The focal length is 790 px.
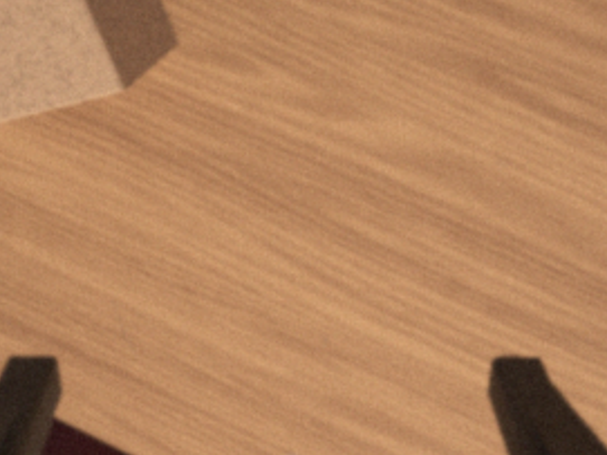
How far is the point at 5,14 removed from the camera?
193 millimetres

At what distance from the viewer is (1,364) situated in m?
0.328

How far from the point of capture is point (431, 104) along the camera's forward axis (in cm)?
21.5

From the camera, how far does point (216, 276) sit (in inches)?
10.63

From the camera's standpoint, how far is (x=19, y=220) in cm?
28.1

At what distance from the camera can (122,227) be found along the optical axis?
0.884ft

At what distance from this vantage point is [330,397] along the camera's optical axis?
0.286m

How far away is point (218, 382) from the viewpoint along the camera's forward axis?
11.72 inches

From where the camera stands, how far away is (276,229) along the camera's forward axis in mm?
252

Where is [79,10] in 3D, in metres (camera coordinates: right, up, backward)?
(-0.055, 0.053, -0.186)
